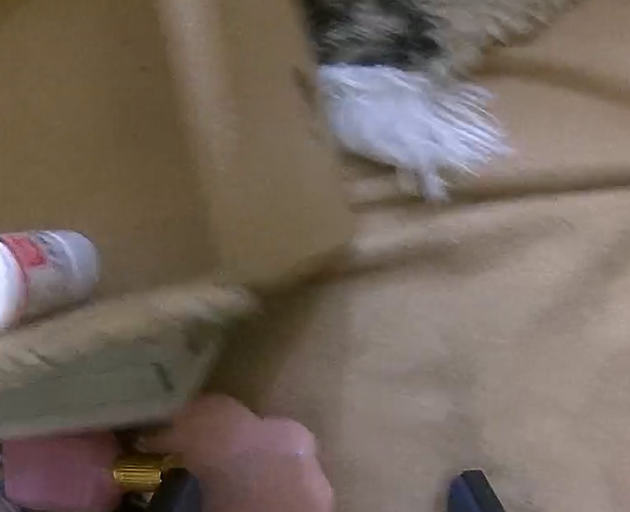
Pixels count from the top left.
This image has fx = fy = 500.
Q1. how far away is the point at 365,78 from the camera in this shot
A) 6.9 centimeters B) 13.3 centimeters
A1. B)

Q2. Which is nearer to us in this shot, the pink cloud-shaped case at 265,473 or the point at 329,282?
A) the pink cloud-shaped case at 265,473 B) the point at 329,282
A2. A)

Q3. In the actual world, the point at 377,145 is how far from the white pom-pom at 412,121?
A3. 1.1 centimeters

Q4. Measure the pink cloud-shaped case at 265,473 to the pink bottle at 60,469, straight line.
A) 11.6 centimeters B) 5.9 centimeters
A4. B)

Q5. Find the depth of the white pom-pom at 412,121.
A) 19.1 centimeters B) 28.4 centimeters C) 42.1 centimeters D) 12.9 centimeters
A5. D)

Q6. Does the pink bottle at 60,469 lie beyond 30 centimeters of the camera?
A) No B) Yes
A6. A)

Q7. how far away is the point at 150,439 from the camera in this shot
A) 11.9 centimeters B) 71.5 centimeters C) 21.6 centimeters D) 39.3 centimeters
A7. A)

